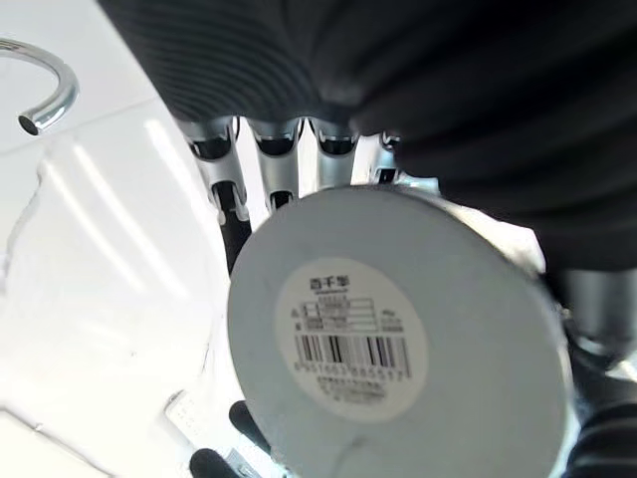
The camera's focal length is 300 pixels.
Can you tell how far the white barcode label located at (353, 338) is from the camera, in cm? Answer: 9.7
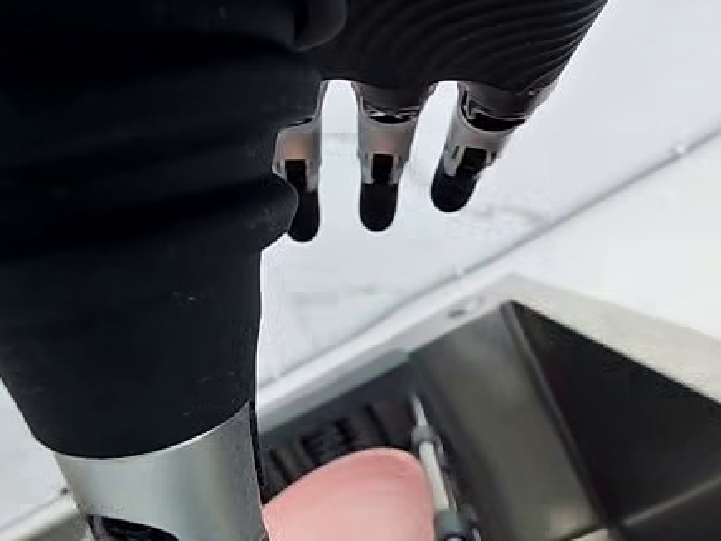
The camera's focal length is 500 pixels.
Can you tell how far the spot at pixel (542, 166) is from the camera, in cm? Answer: 47.5
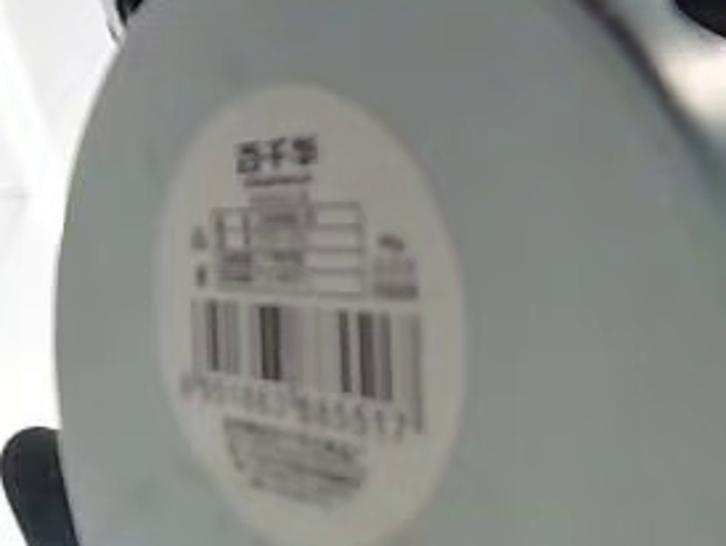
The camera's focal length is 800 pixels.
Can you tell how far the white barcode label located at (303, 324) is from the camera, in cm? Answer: 8.1
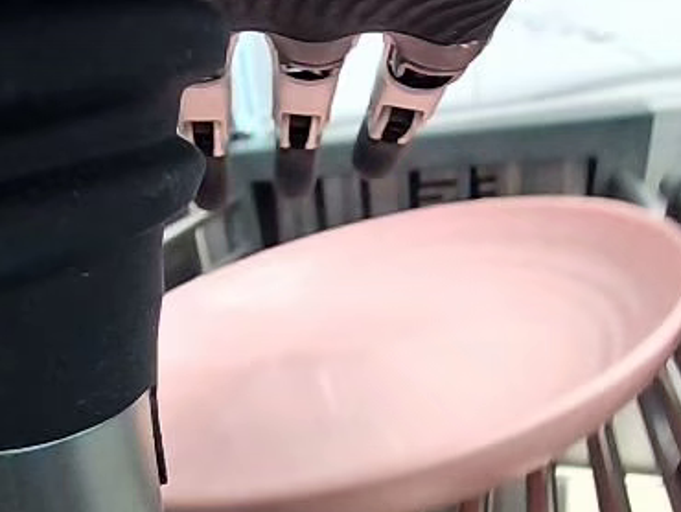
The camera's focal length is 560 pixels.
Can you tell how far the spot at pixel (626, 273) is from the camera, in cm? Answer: 20.6
